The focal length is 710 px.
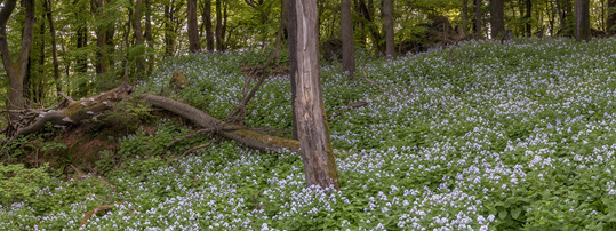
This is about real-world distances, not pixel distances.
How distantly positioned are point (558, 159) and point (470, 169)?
115 cm

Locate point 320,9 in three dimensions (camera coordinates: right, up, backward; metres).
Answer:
(0.68, 4.61, -31.53)

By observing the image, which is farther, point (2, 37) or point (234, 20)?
point (234, 20)

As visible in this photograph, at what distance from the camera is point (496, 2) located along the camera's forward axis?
26096 millimetres

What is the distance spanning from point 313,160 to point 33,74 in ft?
75.4

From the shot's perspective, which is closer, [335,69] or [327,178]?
[327,178]

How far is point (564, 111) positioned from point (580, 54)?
7.37m

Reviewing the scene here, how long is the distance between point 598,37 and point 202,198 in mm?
19477

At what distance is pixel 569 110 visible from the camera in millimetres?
11934

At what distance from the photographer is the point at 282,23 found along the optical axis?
1645cm

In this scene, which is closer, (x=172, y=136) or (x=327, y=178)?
(x=327, y=178)

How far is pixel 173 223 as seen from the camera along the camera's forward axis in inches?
422

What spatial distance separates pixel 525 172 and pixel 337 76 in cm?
1191

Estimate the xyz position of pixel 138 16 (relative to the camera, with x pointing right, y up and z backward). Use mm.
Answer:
(-6369, 3819, -29146)

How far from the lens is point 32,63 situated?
103ft

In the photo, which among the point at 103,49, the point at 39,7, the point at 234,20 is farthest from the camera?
the point at 234,20

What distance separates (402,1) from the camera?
114 ft

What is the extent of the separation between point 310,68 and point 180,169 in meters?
4.97

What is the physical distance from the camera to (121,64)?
82.3ft

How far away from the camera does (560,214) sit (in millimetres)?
6683

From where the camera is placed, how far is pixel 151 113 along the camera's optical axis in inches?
729

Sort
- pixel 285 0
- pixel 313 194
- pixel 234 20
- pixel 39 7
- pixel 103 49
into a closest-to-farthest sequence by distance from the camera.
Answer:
pixel 313 194, pixel 285 0, pixel 103 49, pixel 39 7, pixel 234 20

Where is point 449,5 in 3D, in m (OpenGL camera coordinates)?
(7.35, 5.66, -36.01)
